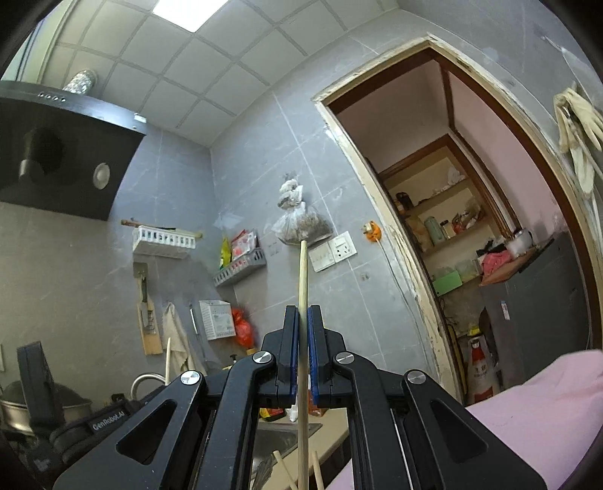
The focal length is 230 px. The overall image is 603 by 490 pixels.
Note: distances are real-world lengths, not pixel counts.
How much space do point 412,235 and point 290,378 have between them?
6.565 feet

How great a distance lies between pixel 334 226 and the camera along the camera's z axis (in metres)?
0.820

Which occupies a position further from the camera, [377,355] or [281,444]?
[377,355]

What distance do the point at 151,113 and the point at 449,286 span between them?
7.739 feet

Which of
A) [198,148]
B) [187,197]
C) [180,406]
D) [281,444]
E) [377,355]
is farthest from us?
[198,148]

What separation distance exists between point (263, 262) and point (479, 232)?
1.763 meters

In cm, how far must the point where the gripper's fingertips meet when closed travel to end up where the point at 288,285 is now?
78.4

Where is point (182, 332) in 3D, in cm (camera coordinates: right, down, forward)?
(-42.1, 28.9, 72.4)

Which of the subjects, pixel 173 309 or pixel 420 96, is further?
pixel 420 96

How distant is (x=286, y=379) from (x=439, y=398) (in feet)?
0.172

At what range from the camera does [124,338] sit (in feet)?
1.867

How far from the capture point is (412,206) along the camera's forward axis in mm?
1847

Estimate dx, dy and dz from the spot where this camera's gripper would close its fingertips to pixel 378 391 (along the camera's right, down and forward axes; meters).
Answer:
(0.025, 0.009, -0.067)

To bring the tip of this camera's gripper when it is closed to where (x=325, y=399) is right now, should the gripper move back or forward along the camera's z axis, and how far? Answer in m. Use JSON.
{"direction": "back", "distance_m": 0.063}

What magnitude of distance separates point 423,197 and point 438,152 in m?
0.461

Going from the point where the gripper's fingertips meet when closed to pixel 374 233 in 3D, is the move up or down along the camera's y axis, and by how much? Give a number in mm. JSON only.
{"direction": "up", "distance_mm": 96}

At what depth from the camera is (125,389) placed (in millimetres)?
481

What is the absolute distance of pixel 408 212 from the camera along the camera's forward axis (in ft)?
6.048

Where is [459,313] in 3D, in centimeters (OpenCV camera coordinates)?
(132.4, 50.9, 153.9)

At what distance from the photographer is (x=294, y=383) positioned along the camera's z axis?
0.236 ft

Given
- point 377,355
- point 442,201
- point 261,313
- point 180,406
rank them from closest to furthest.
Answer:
1. point 180,406
2. point 377,355
3. point 261,313
4. point 442,201

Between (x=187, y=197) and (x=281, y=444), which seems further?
(x=187, y=197)

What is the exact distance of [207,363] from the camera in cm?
78.1

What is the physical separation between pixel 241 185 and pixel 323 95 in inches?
24.55

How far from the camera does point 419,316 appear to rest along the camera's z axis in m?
0.620

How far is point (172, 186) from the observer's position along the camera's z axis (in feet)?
3.371

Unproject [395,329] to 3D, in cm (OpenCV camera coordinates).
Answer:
(30.3, 24.2, 65.4)
